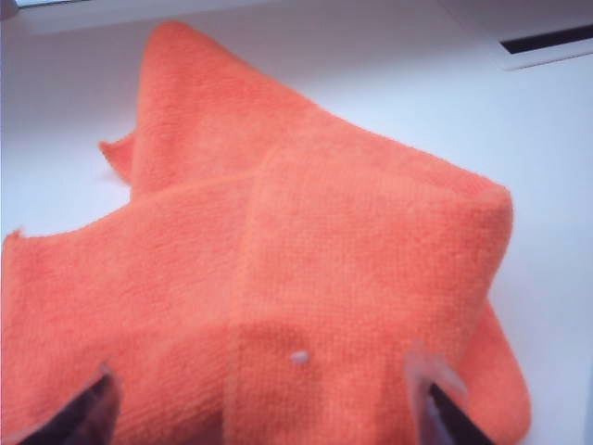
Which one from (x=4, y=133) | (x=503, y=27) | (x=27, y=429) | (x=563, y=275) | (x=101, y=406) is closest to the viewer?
(x=101, y=406)

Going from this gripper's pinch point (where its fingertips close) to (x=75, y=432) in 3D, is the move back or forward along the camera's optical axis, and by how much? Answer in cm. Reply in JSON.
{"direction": "back", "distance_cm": 1.7}

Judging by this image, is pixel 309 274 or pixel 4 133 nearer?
pixel 309 274

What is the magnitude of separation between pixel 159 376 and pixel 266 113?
0.462 feet

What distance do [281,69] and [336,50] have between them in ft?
0.141

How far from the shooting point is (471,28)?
0.307 m

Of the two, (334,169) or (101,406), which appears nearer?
(101,406)

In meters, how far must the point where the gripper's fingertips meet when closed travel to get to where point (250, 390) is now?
0.033

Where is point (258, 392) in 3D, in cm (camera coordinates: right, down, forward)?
(-1.3, 5.0, 12.4)

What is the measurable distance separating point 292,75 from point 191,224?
0.139 m

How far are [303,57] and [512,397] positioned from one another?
0.226 metres

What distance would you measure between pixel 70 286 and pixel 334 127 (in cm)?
14.3

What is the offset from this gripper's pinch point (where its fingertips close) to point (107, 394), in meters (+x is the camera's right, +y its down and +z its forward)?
(-0.033, -0.001, -0.004)

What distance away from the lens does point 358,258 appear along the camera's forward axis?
0.130 metres

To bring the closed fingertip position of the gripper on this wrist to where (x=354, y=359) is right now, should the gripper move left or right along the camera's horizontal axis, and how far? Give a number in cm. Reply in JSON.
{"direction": "right", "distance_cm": 2.4}

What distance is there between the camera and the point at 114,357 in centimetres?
14.1

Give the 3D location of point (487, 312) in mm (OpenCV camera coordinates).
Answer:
(74, 36, 170)

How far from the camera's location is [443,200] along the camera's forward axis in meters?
0.132

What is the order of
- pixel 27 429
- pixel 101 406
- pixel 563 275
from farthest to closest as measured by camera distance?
1. pixel 563 275
2. pixel 27 429
3. pixel 101 406

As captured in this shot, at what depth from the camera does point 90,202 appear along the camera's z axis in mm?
203

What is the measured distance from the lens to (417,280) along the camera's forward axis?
12.4 cm

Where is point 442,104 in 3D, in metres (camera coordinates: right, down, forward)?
(0.085, -0.073, 0.260)

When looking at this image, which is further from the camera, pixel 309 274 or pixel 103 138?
pixel 103 138

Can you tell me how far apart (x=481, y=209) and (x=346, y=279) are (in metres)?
0.046

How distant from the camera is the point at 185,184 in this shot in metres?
0.186

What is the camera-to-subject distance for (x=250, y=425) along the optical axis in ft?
0.402

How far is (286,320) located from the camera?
0.129m
